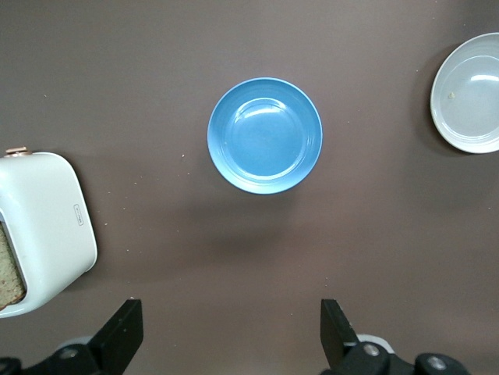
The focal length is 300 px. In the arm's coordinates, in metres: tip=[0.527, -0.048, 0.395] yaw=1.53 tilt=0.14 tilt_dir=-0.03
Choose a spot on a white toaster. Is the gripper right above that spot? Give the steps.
White toaster: pixel (44, 214)
Where the gripper would land: (246, 177)
Gap right in the picture ≈ -0.296 m
Gap up in the picture ≈ -0.029 m
Picture right, in the arm's axes = (cos(yaw), sin(yaw)) = (cos(1.53), sin(1.53)) = (0.041, 0.999)
Picture up, in the arm's axes = (-sin(yaw), cos(yaw)) = (-0.999, 0.041)
Move = gap right × picture right + gap up × picture up = -0.296 × (0.041, 0.999) + (-0.029) × (-0.999, 0.041) = (0.017, -0.297) m
Target = tip + move = (0.527, -0.048) + (0.017, -0.297) = (0.544, -0.345) m
Length of the move = √(0.017² + (-0.297)²) = 0.297 m
Lined up (within 0.02 m)? 0.297 ≥ 0.02, so no
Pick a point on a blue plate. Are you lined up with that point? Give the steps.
Blue plate: pixel (263, 126)
Where the gripper would land: (246, 177)
Gap right in the picture ≈ 0.033 m
Gap up in the picture ≈ 0.087 m
Picture right, in the arm's axes = (cos(yaw), sin(yaw)) = (cos(1.53), sin(1.53)) = (0.041, 0.999)
Picture up, in the arm's axes = (-sin(yaw), cos(yaw)) = (-0.999, 0.041)
Move = gap right × picture right + gap up × picture up = 0.033 × (0.041, 0.999) + 0.087 × (-0.999, 0.041) = (-0.086, 0.037) m
Target = tip + move = (0.527, -0.048) + (-0.086, 0.037) = (0.441, -0.011) m
Length of the move = √((-0.086)² + 0.037²) = 0.094 m
Lined up (within 0.02 m)? 0.094 ≥ 0.02, so no
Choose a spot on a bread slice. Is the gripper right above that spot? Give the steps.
Bread slice: pixel (12, 291)
Where the gripper would land: (246, 177)
Gap right in the picture ≈ -0.314 m
Gap up in the picture ≈ -0.119 m
Picture right, in the arm's axes = (cos(yaw), sin(yaw)) = (cos(1.53), sin(1.53)) = (0.041, 0.999)
Picture up, in the arm's axes = (-sin(yaw), cos(yaw)) = (-0.999, 0.041)
Move = gap right × picture right + gap up × picture up = -0.314 × (0.041, 0.999) + (-0.119) × (-0.999, 0.041) = (0.106, -0.319) m
Target = tip + move = (0.527, -0.048) + (0.106, -0.319) = (0.633, -0.367) m
Length of the move = √(0.106² + (-0.319)²) = 0.336 m
Lined up (within 0.02 m)? 0.336 ≥ 0.02, so no
